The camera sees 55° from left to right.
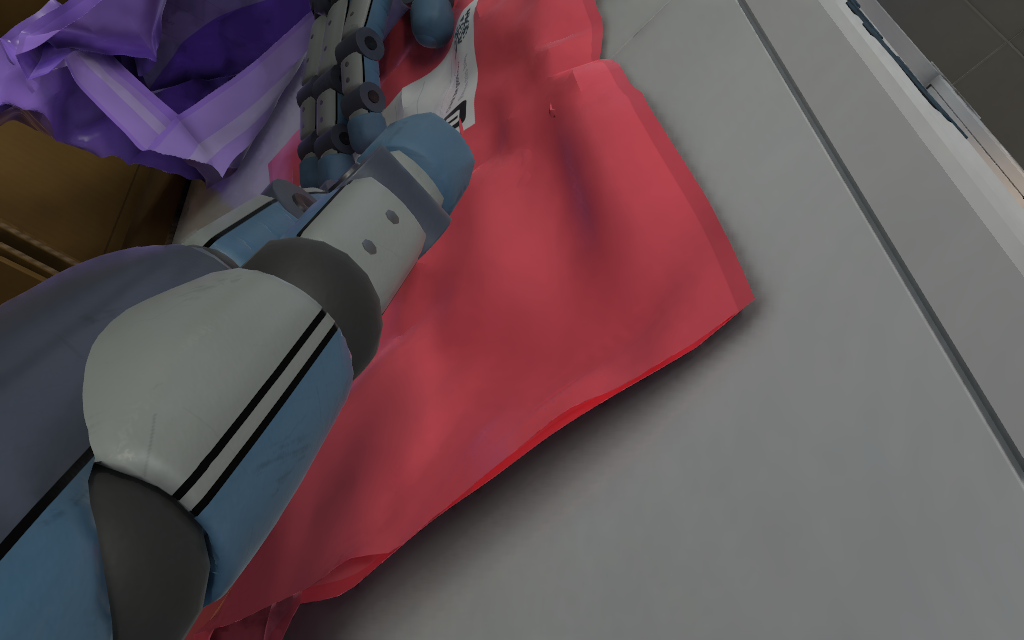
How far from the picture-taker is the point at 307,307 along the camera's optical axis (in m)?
0.100

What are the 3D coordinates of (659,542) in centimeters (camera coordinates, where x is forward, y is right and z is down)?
(15.7, 2.4, 3.6)

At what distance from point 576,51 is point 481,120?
1.44 inches

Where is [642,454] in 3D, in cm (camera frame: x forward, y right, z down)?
(17.0, 2.3, 2.3)

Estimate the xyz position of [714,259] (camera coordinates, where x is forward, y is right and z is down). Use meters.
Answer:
(0.177, 0.037, -0.011)

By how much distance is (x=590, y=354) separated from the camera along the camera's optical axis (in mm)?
193

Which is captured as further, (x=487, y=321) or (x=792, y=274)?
(x=487, y=321)

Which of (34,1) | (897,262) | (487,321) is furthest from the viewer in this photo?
(34,1)

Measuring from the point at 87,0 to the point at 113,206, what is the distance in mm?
227

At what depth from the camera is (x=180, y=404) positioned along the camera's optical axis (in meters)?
0.083

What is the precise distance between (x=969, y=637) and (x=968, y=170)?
0.234 feet

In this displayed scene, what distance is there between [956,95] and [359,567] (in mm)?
1198

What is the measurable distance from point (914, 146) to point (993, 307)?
37mm

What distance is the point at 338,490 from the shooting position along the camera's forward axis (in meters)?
0.217

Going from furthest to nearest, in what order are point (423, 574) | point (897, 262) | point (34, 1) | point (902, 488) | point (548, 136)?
point (34, 1) → point (548, 136) → point (423, 574) → point (897, 262) → point (902, 488)

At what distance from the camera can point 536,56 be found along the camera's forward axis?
267mm

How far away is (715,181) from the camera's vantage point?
0.193 m

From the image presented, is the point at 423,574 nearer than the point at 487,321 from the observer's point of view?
Yes

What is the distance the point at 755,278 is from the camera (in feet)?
0.558

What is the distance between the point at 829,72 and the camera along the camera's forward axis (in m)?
0.182

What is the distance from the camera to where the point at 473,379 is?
0.726ft

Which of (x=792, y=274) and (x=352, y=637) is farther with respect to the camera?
(x=352, y=637)

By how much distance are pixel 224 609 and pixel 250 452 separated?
14.0cm
